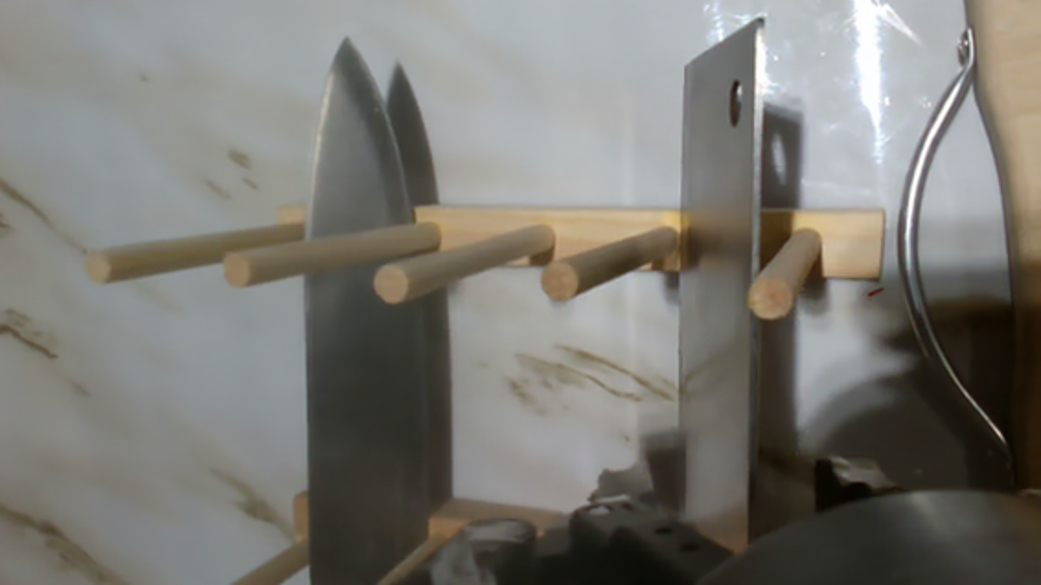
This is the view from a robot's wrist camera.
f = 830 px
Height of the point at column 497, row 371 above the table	0 millimeters
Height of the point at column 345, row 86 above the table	35 millimeters
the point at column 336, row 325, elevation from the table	39 millimeters
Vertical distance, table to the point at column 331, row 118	36 millimeters
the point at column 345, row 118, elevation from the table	35 millimeters
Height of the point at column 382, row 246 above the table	55 millimeters
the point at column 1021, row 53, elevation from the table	19 millimeters
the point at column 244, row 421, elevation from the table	0 millimeters
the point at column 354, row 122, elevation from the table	34 millimeters
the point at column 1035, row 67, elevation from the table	19 millimeters
